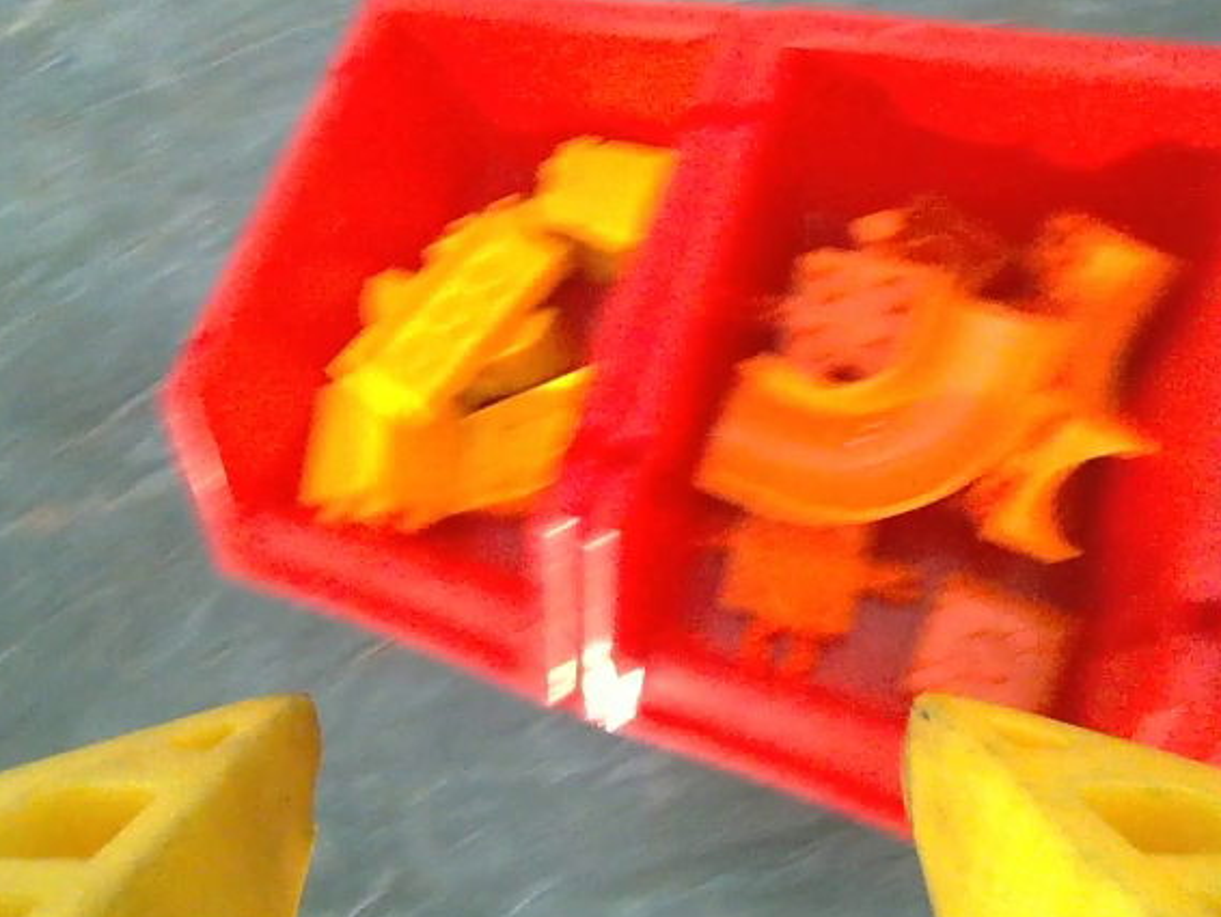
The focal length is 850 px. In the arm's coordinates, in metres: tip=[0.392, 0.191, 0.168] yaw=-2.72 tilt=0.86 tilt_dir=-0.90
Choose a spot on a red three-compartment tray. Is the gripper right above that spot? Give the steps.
Red three-compartment tray: at (810, 121)
Going straight down, the gripper lands at: (746, 742)
Offset right in the picture ≈ 0.029 m
Offset up in the picture ≈ 0.155 m
Picture right, in the arm's axes = (cos(yaw), sin(yaw)) = (cos(-2.72), sin(-2.72)) = (-0.912, -0.409)
Picture up, in the arm's axes = (-sin(yaw), cos(yaw)) = (0.409, -0.912)
Move = offset right · picture right + offset up · picture up = 0.029 · (-0.912, -0.409) + 0.155 · (0.409, -0.912) = (0.037, -0.153) m
New position = tip + move = (0.392, 0.191) + (0.037, -0.153) = (0.429, 0.038) m
Distance to move = √(0.037² + (-0.153)²) = 0.157 m
Lined up (within 0.02 m)? 0.157 ≥ 0.02, so no
